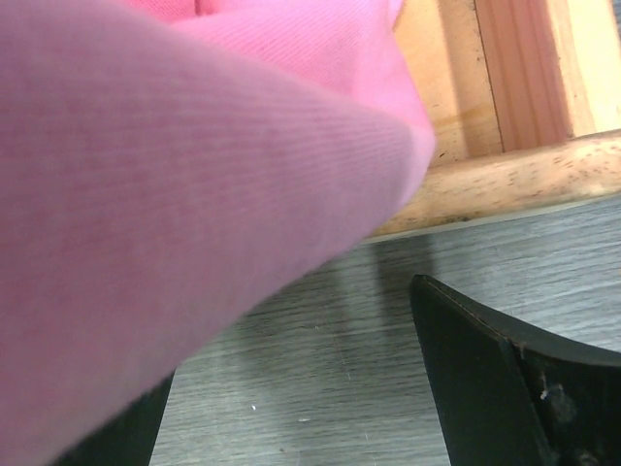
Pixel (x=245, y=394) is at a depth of 161 mm.
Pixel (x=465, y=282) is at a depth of 149 mm.
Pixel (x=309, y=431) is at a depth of 156 mm.
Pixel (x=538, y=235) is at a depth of 146 mm.
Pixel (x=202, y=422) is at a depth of 163 mm.
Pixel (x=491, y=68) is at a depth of 145 mm.
